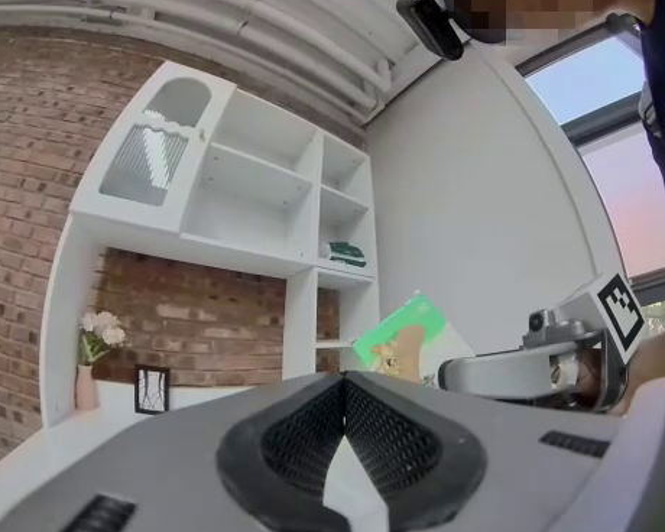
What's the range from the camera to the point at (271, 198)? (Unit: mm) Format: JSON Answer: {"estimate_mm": 916}
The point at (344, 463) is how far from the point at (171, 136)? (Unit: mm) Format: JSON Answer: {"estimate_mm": 1078}
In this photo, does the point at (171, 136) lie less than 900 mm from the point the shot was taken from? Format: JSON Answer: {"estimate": true}
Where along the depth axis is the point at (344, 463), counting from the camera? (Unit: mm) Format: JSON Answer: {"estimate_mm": 491}
